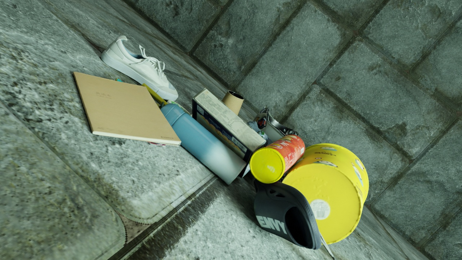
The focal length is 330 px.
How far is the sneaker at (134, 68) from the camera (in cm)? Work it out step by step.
Edges: (103, 51), (178, 96)
Actual size parallel to the image plane ~ 24.5 cm
Apparent size = sqrt((178 - 103)**2 + (96 - 51)**2) = 87 px
Distance from the camera = focal length * actual size / apparent size = 330 * 24.5 / 87 = 92.9 cm
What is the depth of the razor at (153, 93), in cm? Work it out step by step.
Edges: (117, 78), (162, 106)
Actual size parallel to the image plane ~ 12.1 cm
Apparent size = sqrt((162 - 117)**2 + (106 - 78)**2) = 53 px
Distance from the camera = focal length * actual size / apparent size = 330 * 12.1 / 53 = 75.3 cm
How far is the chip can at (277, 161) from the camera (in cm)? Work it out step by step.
Edges: (251, 173), (305, 146)
Actual size parallel to the image plane ~ 13.4 cm
Apparent size = sqrt((305 - 251)**2 + (173 - 146)**2) = 60 px
Distance from the camera = focal length * actual size / apparent size = 330 * 13.4 / 60 = 73.7 cm
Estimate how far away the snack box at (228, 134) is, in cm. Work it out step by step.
Edges: (191, 101), (252, 155)
Actual size parallel to the image plane ~ 18.9 cm
Apparent size = sqrt((252 - 191)**2 + (155 - 101)**2) = 81 px
Distance from the camera = focal length * actual size / apparent size = 330 * 18.9 / 81 = 77.0 cm
